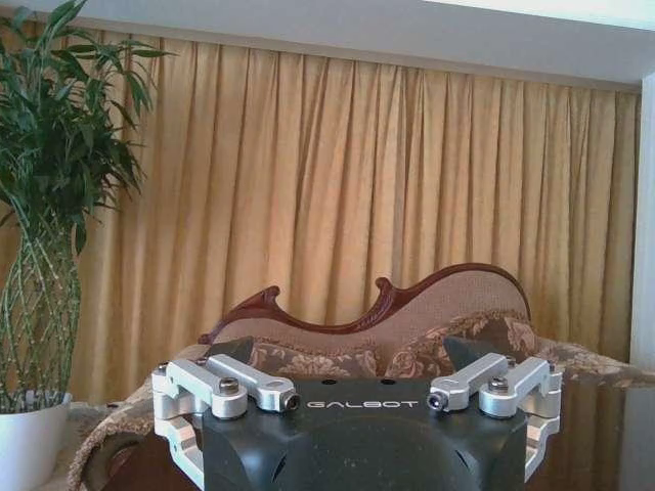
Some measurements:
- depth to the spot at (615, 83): 8.9 feet
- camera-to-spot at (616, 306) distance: 9.2 feet
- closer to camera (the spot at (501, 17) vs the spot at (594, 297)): the spot at (501, 17)
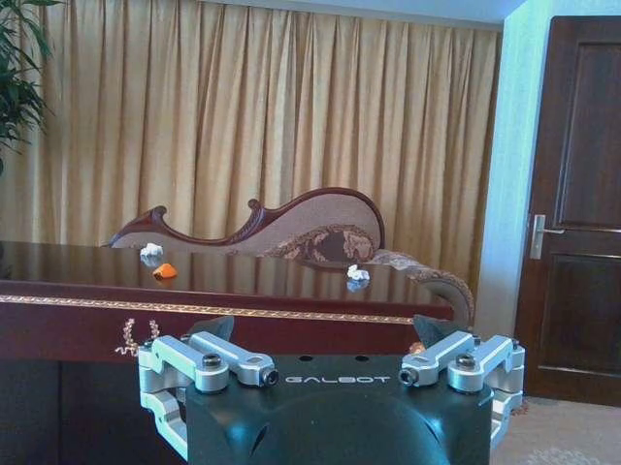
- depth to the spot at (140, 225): 7.4 feet
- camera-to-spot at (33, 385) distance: 3.6 feet
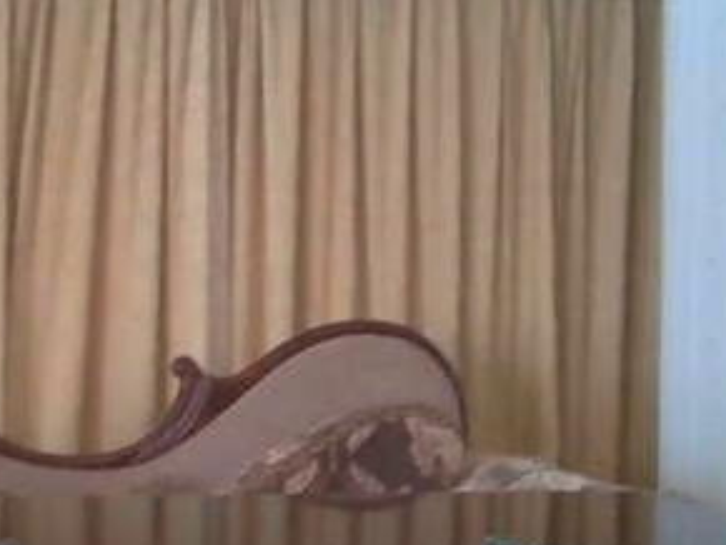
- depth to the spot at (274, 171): 10.7 feet
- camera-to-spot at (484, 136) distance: 11.7 feet
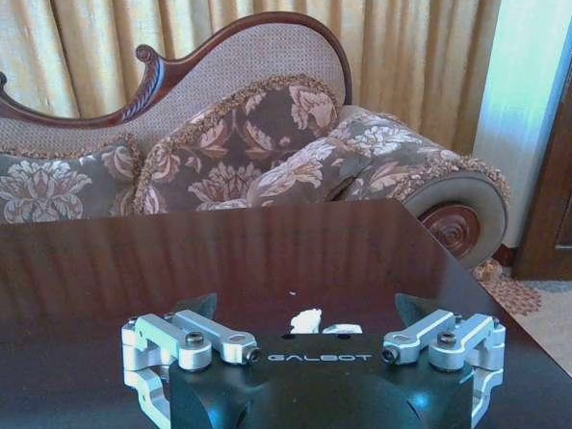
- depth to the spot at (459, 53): 7.0 feet
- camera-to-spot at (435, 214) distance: 2.8 feet
